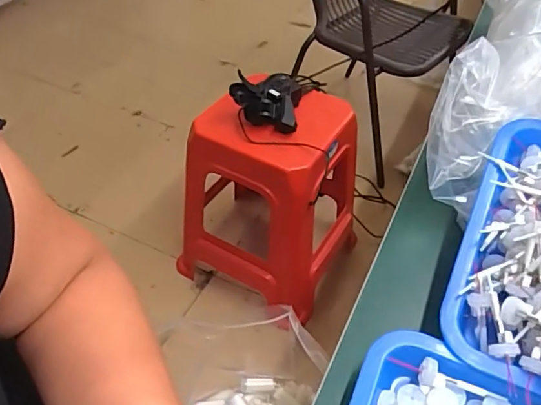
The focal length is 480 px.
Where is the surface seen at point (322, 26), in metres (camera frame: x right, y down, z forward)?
(0.167, -0.565, 1.555)

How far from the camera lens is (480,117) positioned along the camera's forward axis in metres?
0.482

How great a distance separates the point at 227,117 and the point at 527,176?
695 millimetres

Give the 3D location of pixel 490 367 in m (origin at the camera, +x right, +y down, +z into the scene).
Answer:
(0.160, 0.119, 0.350)

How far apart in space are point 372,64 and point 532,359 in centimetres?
124.8

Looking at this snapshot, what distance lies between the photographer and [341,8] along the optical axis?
61.56 inches

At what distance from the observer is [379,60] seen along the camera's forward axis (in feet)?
4.720

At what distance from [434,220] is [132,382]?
0.345 meters

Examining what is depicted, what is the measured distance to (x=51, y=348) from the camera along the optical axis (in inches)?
11.82

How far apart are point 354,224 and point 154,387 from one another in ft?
4.015

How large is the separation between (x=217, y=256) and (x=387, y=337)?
33.76 inches

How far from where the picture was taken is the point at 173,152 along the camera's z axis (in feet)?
5.683

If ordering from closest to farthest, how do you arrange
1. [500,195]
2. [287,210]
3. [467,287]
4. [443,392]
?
1. [443,392]
2. [467,287]
3. [500,195]
4. [287,210]

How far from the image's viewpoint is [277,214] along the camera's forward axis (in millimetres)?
1093

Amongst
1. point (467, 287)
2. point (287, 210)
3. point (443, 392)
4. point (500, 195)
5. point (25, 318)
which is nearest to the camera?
point (25, 318)

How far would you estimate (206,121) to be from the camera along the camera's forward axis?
1.024m

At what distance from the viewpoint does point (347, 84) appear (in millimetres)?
2153

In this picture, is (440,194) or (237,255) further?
(237,255)

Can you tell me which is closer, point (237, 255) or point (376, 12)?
point (237, 255)

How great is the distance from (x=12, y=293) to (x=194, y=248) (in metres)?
0.947

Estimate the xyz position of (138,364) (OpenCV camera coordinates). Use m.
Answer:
(-0.080, 0.099, 0.294)

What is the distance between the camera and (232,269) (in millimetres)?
1176

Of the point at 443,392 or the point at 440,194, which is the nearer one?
the point at 443,392
